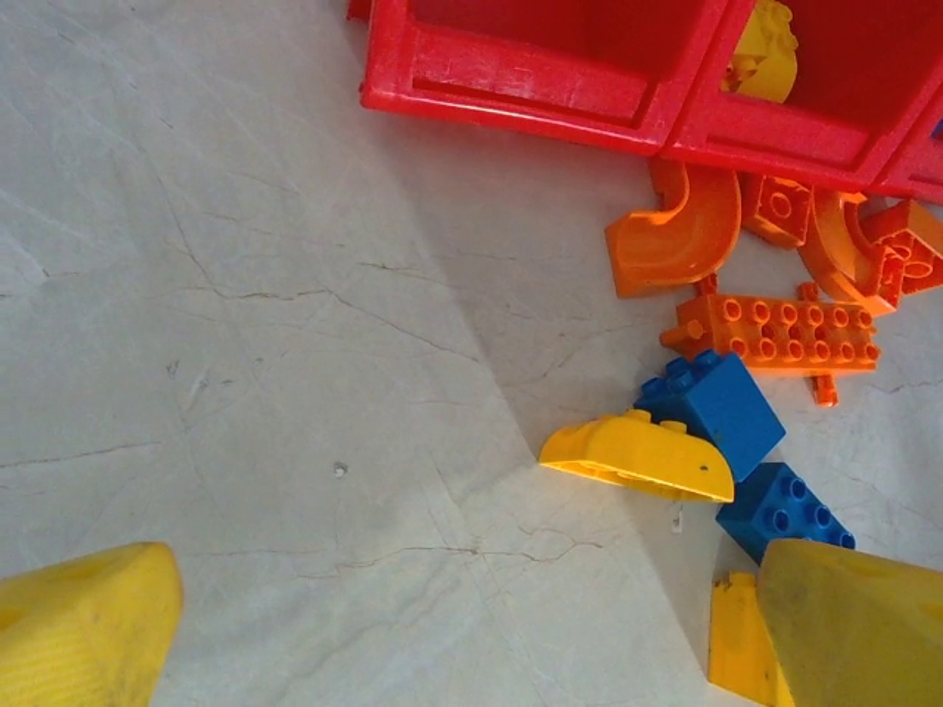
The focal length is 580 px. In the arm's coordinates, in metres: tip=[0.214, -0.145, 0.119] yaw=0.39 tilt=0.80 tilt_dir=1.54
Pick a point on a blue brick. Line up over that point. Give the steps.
Blue brick: pixel (712, 394)
Where the gripper would land: (340, 542)
Gap right in the picture ~ 0.126 m
Gap up in the picture ~ 0.051 m
Picture right, in the arm's axes = (cos(yaw), sin(yaw)) = (cos(0.39), sin(0.39)) = (0.925, 0.380)
Picture up, in the arm's axes = (-sin(yaw), cos(yaw)) = (-0.380, 0.925)
Move = gap right * picture right + gap up * picture up = 0.126 * (0.925, 0.380) + 0.051 * (-0.380, 0.925) = (0.097, 0.095) m
Target = tip + move = (0.214, -0.145) + (0.097, 0.095) = (0.311, -0.050) m
Distance to move = sqrt(0.097**2 + 0.095**2) = 0.136 m
Lined up to begin with (within 0.02 m)? 0.136 >= 0.02, so no
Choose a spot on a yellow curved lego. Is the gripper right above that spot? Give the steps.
Yellow curved lego: pixel (626, 449)
Where the gripper would land: (340, 542)
Gap right in the picture ~ 0.087 m
Gap up in the picture ~ 0.029 m
Picture right, in the arm's axes = (cos(yaw), sin(yaw)) = (cos(0.39), sin(0.39)) = (0.925, 0.380)
Picture up, in the arm's axes = (-sin(yaw), cos(yaw)) = (-0.380, 0.925)
Move = gap right * picture right + gap up * picture up = 0.087 * (0.925, 0.380) + 0.029 * (-0.380, 0.925) = (0.069, 0.060) m
Target = tip + move = (0.214, -0.145) + (0.069, 0.060) = (0.283, -0.085) m
Distance to move = sqrt(0.069**2 + 0.060**2) = 0.091 m
Lined up (within 0.02 m)? 0.091 >= 0.02, so no
